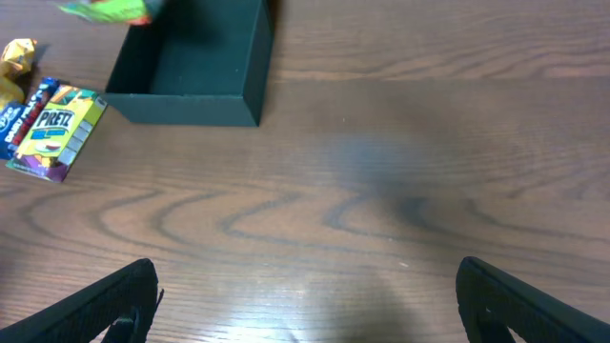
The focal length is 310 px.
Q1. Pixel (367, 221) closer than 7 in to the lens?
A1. Nope

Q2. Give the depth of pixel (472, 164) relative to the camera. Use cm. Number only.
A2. 39.8

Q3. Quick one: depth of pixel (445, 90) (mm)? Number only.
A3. 442

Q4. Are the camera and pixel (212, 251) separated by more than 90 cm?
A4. Nope

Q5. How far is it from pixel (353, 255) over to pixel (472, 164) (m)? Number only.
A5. 0.195

